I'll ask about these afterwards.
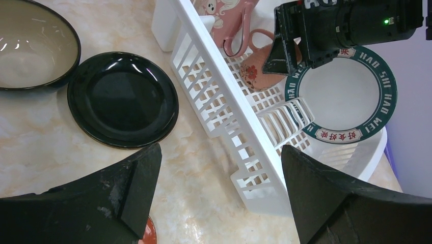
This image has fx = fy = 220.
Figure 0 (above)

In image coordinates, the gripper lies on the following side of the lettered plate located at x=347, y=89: left.
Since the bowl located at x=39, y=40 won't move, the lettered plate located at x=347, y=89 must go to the left in the image to meet it.
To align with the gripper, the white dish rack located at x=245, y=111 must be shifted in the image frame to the left.
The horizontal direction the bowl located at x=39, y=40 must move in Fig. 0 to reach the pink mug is right.
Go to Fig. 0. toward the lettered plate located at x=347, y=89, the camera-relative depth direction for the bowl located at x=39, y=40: farther
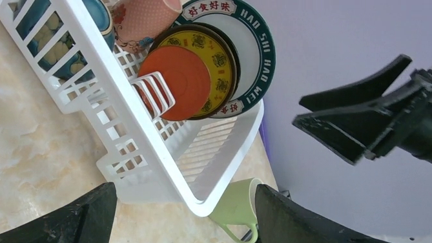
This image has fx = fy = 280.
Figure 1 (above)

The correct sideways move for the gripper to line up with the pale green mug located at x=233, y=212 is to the right.
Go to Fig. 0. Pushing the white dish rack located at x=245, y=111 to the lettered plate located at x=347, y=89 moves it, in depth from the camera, farther
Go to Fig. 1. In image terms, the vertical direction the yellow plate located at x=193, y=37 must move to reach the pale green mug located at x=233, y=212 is down.
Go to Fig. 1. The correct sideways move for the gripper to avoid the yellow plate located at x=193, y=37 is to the left.
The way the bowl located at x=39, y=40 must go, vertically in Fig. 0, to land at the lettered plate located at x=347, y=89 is down.
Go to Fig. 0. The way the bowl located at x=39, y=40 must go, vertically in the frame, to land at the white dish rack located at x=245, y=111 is down.
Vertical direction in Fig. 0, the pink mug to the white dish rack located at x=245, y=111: down.
